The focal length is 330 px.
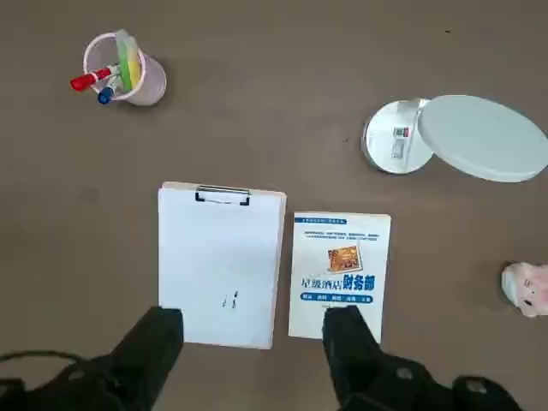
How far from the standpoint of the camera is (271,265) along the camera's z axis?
606 mm

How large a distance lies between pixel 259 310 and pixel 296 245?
147mm

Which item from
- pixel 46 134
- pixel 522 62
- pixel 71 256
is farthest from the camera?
pixel 71 256

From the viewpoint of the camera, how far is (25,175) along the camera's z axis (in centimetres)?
59.6

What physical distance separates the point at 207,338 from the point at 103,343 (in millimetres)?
210

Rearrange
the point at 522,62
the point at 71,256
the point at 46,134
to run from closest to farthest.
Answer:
the point at 522,62 → the point at 46,134 → the point at 71,256

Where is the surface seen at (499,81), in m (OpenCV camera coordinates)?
(0.373, -0.213, 0.549)

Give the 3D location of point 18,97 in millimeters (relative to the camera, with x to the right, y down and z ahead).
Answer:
(-450, -195, 573)

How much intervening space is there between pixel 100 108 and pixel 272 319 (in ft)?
1.615

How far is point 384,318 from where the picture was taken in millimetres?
627

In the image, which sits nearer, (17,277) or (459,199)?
(459,199)

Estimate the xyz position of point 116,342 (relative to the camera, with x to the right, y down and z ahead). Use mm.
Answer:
(-316, 265, 650)

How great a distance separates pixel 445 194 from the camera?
58.4cm

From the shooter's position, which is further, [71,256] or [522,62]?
[71,256]

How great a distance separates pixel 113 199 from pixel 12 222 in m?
0.200

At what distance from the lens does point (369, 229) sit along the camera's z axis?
581 mm

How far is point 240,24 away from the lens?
544 millimetres

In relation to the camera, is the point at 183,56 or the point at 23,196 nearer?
the point at 183,56

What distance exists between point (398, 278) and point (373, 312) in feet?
0.253

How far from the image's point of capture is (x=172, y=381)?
662 millimetres

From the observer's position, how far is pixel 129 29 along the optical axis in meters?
0.549

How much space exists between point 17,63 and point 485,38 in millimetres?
787

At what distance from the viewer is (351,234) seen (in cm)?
58.5
